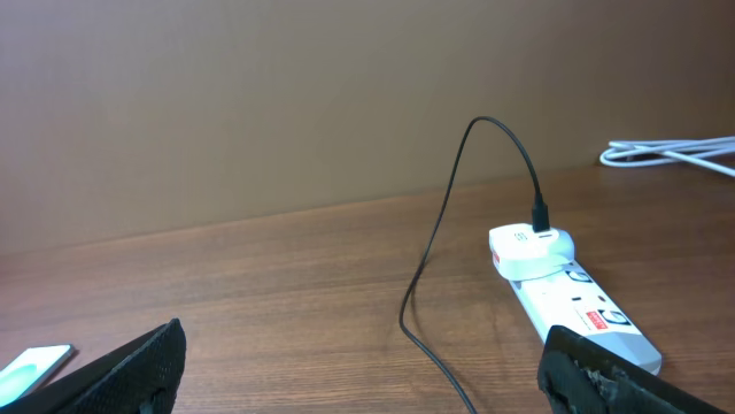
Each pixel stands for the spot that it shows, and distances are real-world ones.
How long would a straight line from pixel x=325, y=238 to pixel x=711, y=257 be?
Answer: approx 0.432 metres
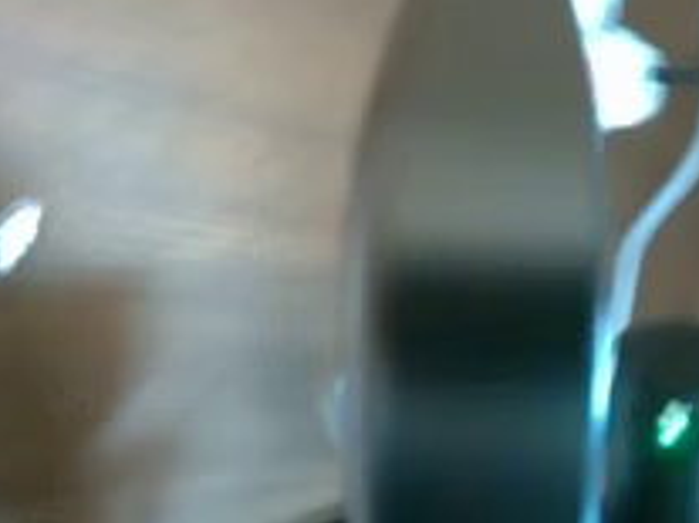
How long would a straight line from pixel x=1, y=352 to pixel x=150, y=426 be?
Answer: approx 0.071 metres
